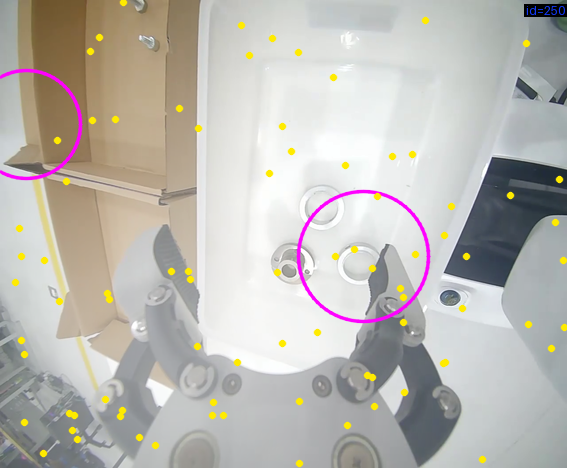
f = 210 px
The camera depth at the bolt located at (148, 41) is 226 mm.
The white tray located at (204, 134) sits 255 mm from the camera.
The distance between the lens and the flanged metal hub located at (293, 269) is 265 mm.
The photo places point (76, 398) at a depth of 2360 mm.
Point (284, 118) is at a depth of 228 mm.
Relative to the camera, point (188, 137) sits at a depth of 231 mm.
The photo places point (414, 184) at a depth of 213 mm.
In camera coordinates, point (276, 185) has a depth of 253 mm.
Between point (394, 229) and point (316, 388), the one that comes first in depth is point (316, 388).
